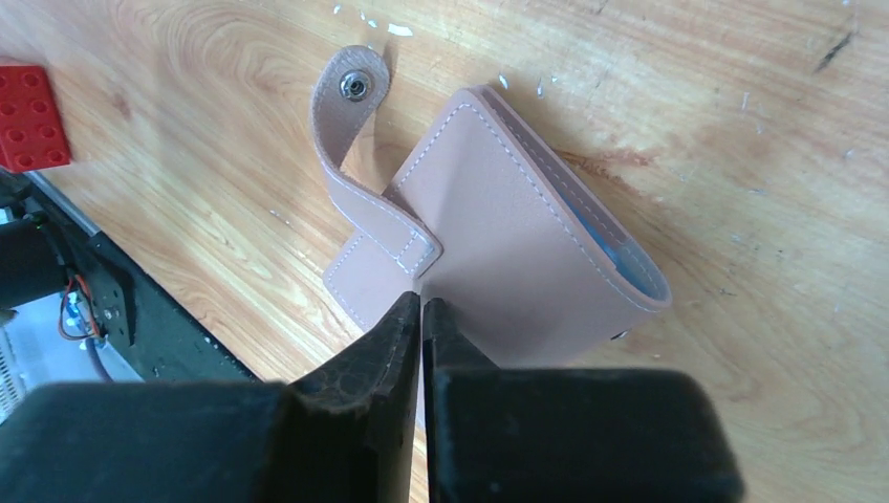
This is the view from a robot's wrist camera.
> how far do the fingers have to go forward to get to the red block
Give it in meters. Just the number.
0.160
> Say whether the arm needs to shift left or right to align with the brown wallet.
right
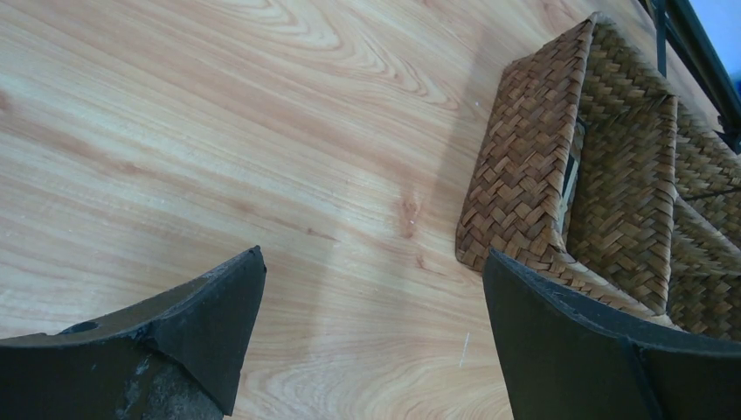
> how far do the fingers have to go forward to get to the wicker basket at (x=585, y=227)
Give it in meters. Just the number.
0.103
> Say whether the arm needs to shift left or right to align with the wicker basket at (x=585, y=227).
right
